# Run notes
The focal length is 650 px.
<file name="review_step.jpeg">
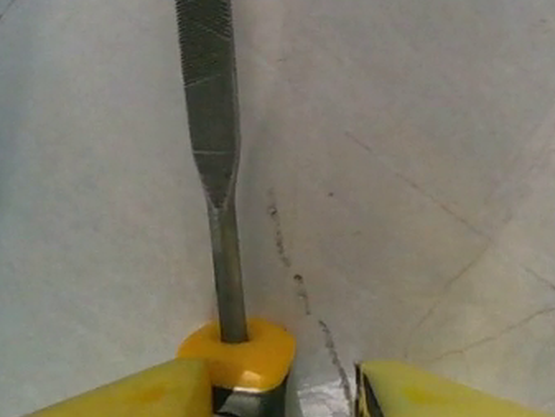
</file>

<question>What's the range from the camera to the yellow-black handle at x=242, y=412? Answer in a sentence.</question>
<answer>Relative to the camera, the yellow-black handle at x=242, y=412 sits at a depth of 9.2 cm.</answer>
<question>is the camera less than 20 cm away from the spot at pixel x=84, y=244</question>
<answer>yep</answer>
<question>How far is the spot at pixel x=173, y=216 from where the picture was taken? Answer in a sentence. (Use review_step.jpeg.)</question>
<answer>The distance between the camera and the spot at pixel x=173, y=216 comes out to 10.0 cm.</answer>
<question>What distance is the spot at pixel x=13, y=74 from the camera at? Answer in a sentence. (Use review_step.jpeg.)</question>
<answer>The camera is separated from the spot at pixel x=13, y=74 by 9.6 cm.</answer>
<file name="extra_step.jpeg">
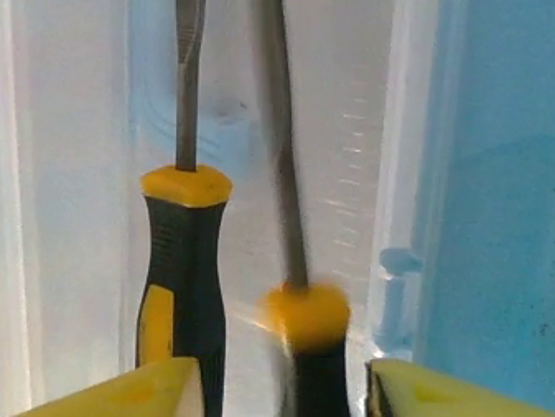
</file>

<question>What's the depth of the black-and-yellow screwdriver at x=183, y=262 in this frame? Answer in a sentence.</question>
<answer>From the lens, the black-and-yellow screwdriver at x=183, y=262 is about 12.2 cm away.</answer>
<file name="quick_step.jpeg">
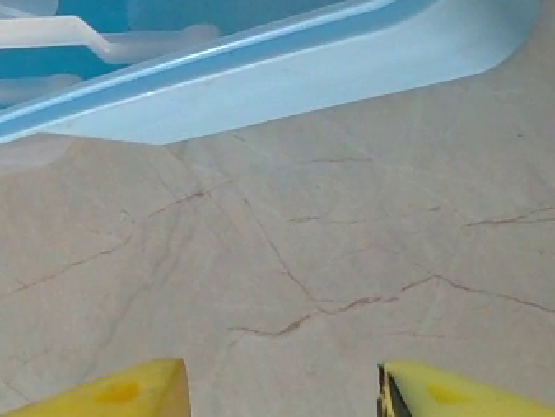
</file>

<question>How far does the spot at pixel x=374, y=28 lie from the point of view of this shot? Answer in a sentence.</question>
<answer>Along the camera's viewing axis, the spot at pixel x=374, y=28 is 10.6 cm out.</answer>
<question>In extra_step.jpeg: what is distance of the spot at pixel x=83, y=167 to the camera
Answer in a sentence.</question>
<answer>The distance between the camera and the spot at pixel x=83, y=167 comes out to 26.7 cm.</answer>
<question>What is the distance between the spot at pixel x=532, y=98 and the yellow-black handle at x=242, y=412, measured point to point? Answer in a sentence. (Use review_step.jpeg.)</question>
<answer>The segment joining the spot at pixel x=532, y=98 and the yellow-black handle at x=242, y=412 has a length of 5.8 cm.</answer>
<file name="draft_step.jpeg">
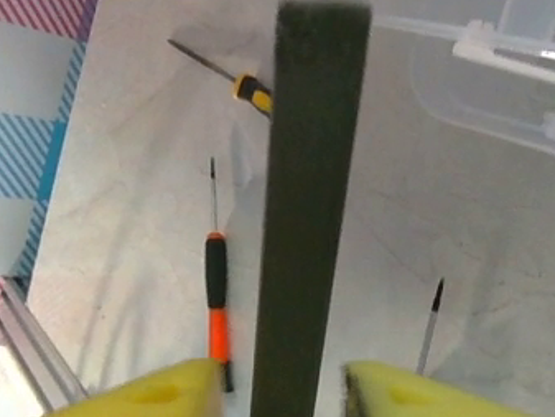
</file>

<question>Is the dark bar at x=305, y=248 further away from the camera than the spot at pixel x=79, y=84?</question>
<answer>nope</answer>
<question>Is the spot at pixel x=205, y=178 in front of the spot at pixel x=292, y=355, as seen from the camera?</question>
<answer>nope</answer>
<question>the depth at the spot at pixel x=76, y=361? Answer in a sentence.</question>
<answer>From the look of it, the spot at pixel x=76, y=361 is 54.9 cm from the camera.</answer>
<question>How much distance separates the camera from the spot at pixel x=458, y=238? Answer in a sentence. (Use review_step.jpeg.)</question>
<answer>The spot at pixel x=458, y=238 lies at roughly 9.3 cm from the camera.</answer>
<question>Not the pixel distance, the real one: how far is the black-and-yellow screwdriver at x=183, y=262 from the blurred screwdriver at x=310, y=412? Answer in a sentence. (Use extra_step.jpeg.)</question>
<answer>The distance from the black-and-yellow screwdriver at x=183, y=262 to the blurred screwdriver at x=310, y=412 is 3.7 cm.</answer>
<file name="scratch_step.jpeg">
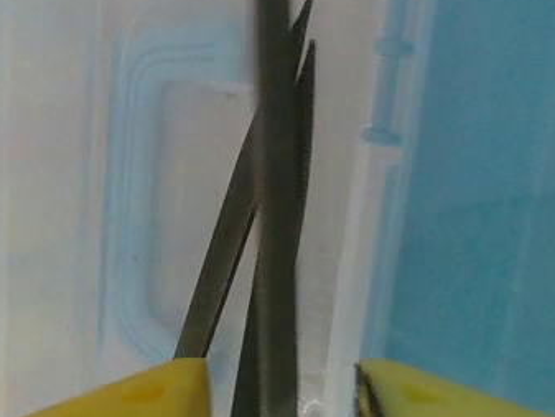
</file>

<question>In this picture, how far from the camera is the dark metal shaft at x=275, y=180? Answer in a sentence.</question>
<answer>Along the camera's viewing axis, the dark metal shaft at x=275, y=180 is 10.4 cm out.</answer>
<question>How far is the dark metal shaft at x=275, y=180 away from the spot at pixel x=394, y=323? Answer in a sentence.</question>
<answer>The 3D distance between the dark metal shaft at x=275, y=180 and the spot at pixel x=394, y=323 comes to 10.0 cm.</answer>
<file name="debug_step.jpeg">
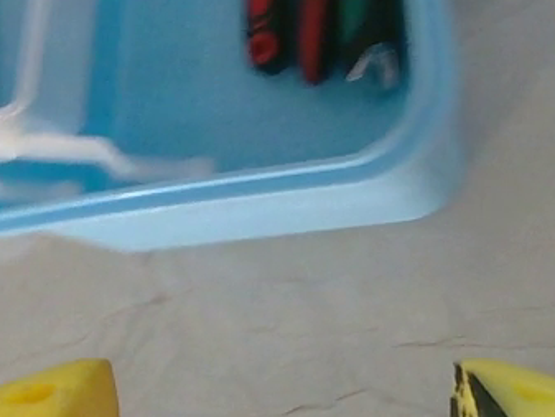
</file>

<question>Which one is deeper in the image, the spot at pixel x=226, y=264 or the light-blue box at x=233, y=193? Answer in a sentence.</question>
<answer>Of the pair the light-blue box at x=233, y=193 and the spot at pixel x=226, y=264, the one farther out is the spot at pixel x=226, y=264.</answer>
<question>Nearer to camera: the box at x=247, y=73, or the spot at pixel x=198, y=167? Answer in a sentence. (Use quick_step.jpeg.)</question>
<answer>Between the box at x=247, y=73 and the spot at pixel x=198, y=167, the one more in the foreground is the box at x=247, y=73.</answer>
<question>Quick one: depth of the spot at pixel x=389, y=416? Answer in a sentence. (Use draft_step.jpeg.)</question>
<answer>The spot at pixel x=389, y=416 lies at roughly 7.4 cm from the camera.</answer>
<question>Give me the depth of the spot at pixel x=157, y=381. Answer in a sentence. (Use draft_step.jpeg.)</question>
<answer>The estimated depth of the spot at pixel x=157, y=381 from the camera is 8.4 cm.</answer>
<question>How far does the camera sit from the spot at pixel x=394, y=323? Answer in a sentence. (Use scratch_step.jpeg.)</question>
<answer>Along the camera's viewing axis, the spot at pixel x=394, y=323 is 19.0 cm out.</answer>
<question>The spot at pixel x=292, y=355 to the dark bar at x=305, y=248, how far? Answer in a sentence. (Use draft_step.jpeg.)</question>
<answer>The actual distance between the spot at pixel x=292, y=355 and the dark bar at x=305, y=248 is close to 1.5 cm.</answer>
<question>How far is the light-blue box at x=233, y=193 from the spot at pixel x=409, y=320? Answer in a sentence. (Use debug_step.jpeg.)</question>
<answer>The spot at pixel x=409, y=320 lies at a distance from the light-blue box at x=233, y=193 of about 7.8 cm.</answer>
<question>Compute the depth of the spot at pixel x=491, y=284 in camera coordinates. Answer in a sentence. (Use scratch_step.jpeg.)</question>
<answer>From the look of it, the spot at pixel x=491, y=284 is 17.0 cm from the camera.</answer>
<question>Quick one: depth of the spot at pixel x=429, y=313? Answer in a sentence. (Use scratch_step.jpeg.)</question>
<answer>The z-distance from the camera to the spot at pixel x=429, y=313 is 18.3 cm.</answer>
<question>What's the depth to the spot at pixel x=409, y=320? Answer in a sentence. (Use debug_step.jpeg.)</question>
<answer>The camera depth at the spot at pixel x=409, y=320 is 20.1 cm.</answer>
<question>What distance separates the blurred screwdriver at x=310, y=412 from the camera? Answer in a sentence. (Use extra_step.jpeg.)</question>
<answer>Looking through the camera, the blurred screwdriver at x=310, y=412 is about 10.2 cm away.</answer>
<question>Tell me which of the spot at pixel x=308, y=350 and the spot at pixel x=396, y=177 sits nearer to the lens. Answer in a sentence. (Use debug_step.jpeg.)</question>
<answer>Of the two, the spot at pixel x=308, y=350 and the spot at pixel x=396, y=177, the one nearest the camera is the spot at pixel x=396, y=177.</answer>
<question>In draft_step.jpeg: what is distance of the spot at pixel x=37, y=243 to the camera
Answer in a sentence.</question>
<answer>The camera is separated from the spot at pixel x=37, y=243 by 69.8 cm.</answer>
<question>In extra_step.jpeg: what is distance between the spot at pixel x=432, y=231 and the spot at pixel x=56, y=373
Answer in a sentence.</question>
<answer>The distance from the spot at pixel x=432, y=231 to the spot at pixel x=56, y=373 is 21.1 cm.</answer>
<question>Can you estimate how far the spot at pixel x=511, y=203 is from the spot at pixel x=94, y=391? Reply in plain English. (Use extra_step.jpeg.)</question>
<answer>Straight-line distance, the spot at pixel x=94, y=391 to the spot at pixel x=511, y=203: 12.3 cm.</answer>
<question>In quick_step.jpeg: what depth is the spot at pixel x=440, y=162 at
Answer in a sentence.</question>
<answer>The depth of the spot at pixel x=440, y=162 is 17.1 cm.</answer>
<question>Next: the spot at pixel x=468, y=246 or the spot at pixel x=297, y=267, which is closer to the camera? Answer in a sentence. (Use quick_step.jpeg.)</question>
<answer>Between the spot at pixel x=297, y=267 and the spot at pixel x=468, y=246, the nearer to the camera turns out to be the spot at pixel x=468, y=246.</answer>
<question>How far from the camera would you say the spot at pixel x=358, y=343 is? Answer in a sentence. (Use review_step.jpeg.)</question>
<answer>Along the camera's viewing axis, the spot at pixel x=358, y=343 is 10.2 cm out.</answer>
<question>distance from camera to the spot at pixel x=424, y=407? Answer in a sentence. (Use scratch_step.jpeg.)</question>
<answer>The spot at pixel x=424, y=407 sits 7.7 cm from the camera.</answer>
